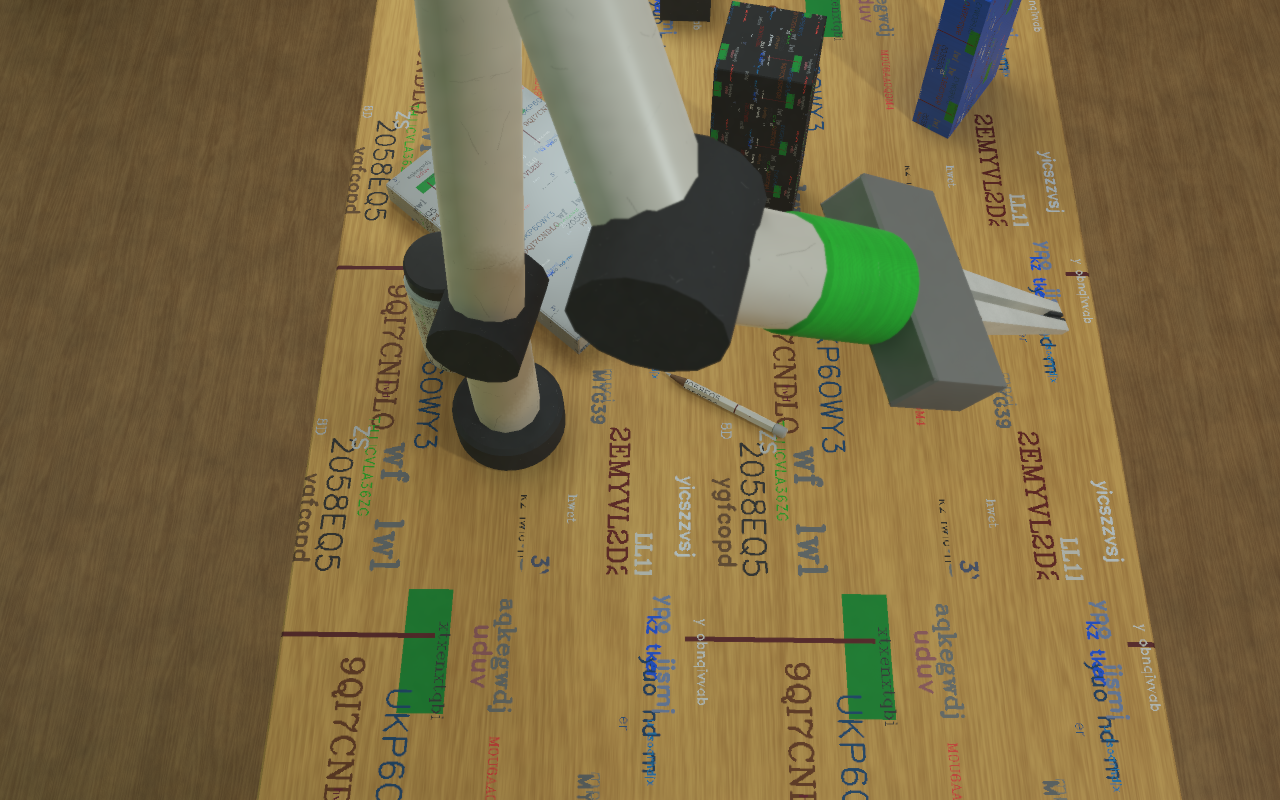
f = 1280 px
Which sits further from the lens, the point at (6, 173) or the point at (535, 402)?
(1) the point at (6, 173)
(2) the point at (535, 402)
1

From where this photo was taken, how far away is the box at (767, 92)?
(1) 96.1 centimetres
(2) 150.0 centimetres
1

Report the depth value at the pencil at (731, 406).
(1) 73.9 centimetres
(2) 104.0 centimetres
2

the depth at the point at (611, 461)?
(1) 102.7 centimetres
(2) 187.8 centimetres
(3) 343.3 centimetres
1

Does the gap between the lens and the point at (299, 640) exceed 40 centimetres?
(1) Yes
(2) No
1

